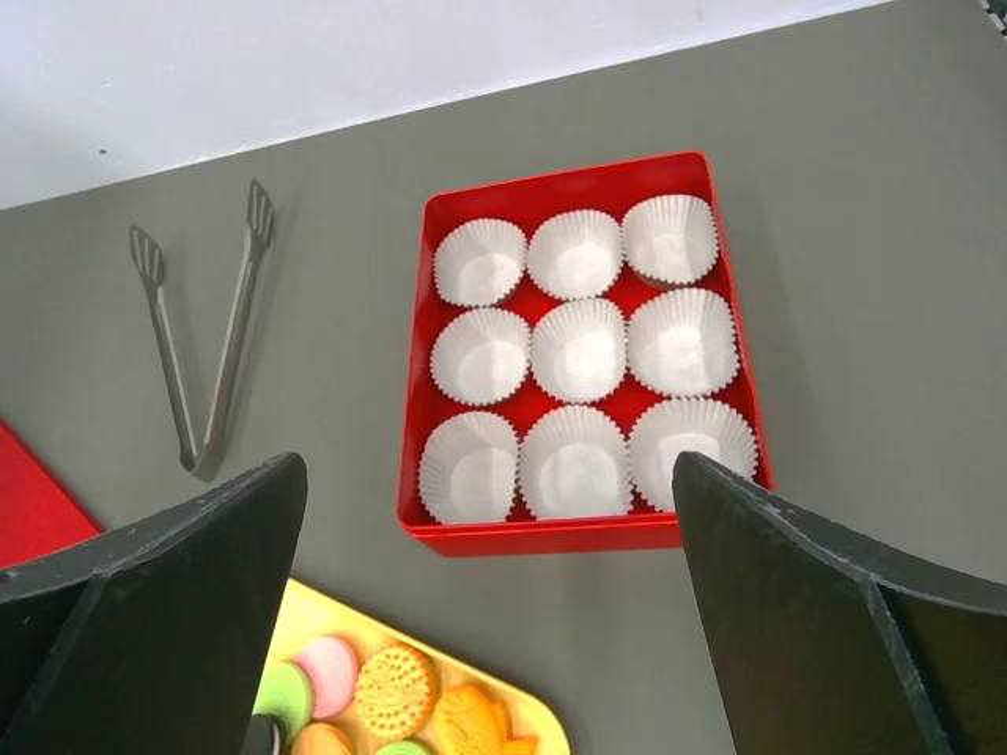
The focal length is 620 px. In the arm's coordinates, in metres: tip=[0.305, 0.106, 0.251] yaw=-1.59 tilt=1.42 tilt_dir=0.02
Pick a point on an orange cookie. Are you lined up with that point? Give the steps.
Orange cookie: at (397, 677)
Where the gripper would land if it went straight down: (598, 629)
Gap right in the picture ≈ -0.114 m
Gap up in the picture ≈ -0.022 m
Picture right, in the arm's axes = (cos(yaw), sin(yaw)) = (cos(-1.59), sin(-1.59)) = (-0.019, -1.000)
Picture up, in the arm's axes = (-sin(yaw), cos(yaw)) = (1.000, -0.019)
Move = gap right × picture right + gap up × picture up = -0.114 × (-0.019, -1.000) + (-0.022) × (1.000, -0.019) = (-0.020, 0.114) m
Goal = tip + move = (0.305, 0.106) + (-0.020, 0.114) = (0.285, 0.220) m
Distance to move = √((-0.020)² + 0.114²) = 0.116 m
Lined up (within 0.02 m)? 0.116 ≥ 0.02, so no
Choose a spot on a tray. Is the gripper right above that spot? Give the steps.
Tray: at (309, 614)
Where the gripper would land if it went straight down: (598, 629)
Gap right in the picture ≈ -0.180 m
Gap up in the picture ≈ 0.016 m
Picture right, in the arm's axes = (cos(yaw), sin(yaw)) = (cos(-1.59), sin(-1.59)) = (-0.019, -1.000)
Picture up, in the arm's axes = (-sin(yaw), cos(yaw)) = (1.000, -0.019)
Move = gap right × picture right + gap up × picture up = -0.180 × (-0.019, -1.000) + 0.016 × (1.000, -0.019) = (0.019, 0.180) m
Goal = tip + move = (0.305, 0.106) + (0.019, 0.180) = (0.324, 0.286) m
Distance to move = √(0.019² + 0.180²) = 0.181 m
Lined up (within 0.02 m)? 0.181 ≥ 0.02, so no
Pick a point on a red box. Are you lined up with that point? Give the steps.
Red box: at (614, 187)
Where the gripper would land if it went straight down: (598, 629)
Gap right in the picture ≈ 0.041 m
Gap up in the picture ≈ 0.292 m
Picture right, in the arm's axes = (cos(yaw), sin(yaw)) = (cos(-1.59), sin(-1.59)) = (-0.019, -1.000)
Picture up, in the arm's axes = (-sin(yaw), cos(yaw)) = (1.000, -0.019)
Move = gap right × picture right + gap up × picture up = 0.041 × (-0.019, -1.000) + 0.292 × (1.000, -0.019) = (0.291, -0.047) m
Goal = tip + move = (0.305, 0.106) + (0.291, -0.047) = (0.596, 0.059) m
Distance to move = √(0.291² + (-0.047)²) = 0.295 m
Lined up (within 0.02 m)? 0.295 ≥ 0.02, so no
